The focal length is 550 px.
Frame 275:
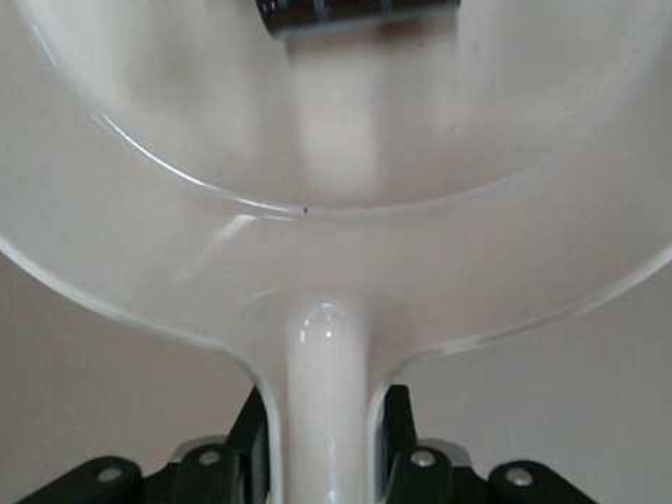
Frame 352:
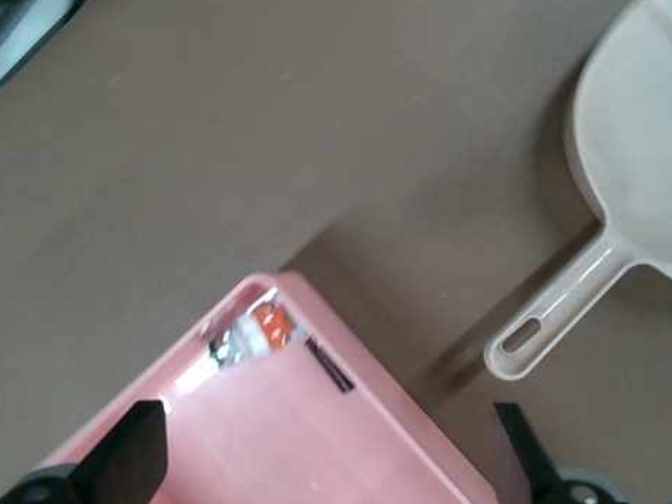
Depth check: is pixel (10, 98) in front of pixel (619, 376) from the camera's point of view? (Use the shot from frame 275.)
yes
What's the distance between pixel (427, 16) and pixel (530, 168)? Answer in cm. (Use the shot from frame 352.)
14.5 cm
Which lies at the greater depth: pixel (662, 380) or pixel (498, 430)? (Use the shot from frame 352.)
pixel (662, 380)
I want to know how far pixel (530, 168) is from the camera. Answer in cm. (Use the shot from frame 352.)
42.4 cm
